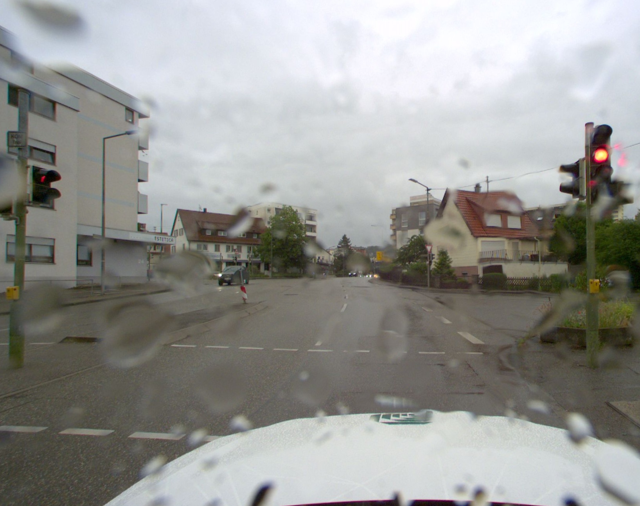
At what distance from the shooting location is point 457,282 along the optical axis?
2976 cm

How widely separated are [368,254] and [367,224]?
16.1 ft

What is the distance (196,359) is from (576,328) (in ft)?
22.0

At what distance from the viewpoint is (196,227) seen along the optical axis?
257 ft

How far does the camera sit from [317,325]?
34.8 ft

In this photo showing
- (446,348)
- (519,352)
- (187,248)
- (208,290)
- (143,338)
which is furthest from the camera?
(187,248)

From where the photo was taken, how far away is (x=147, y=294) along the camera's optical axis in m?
23.5

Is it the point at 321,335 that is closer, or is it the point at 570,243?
the point at 321,335

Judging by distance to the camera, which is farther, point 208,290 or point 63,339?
point 208,290

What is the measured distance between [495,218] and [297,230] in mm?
47533

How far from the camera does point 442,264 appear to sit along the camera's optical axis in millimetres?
30733

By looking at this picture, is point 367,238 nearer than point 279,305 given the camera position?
No

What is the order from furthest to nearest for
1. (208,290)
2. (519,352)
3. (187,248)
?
(187,248)
(208,290)
(519,352)

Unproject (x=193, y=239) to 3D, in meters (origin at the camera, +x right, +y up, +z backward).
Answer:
(-22.11, 2.37, -75.63)

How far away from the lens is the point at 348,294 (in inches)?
867

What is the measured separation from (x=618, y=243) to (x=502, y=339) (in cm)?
2488

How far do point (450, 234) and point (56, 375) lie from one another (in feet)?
107

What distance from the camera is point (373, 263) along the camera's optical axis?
6200cm

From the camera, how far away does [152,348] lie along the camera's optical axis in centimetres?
793

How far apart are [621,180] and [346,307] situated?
37.0 ft

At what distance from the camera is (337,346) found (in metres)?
7.56

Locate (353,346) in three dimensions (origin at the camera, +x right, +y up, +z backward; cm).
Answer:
(70, -184, -749)

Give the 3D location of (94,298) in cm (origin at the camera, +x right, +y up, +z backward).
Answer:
(-1031, -219, -2038)
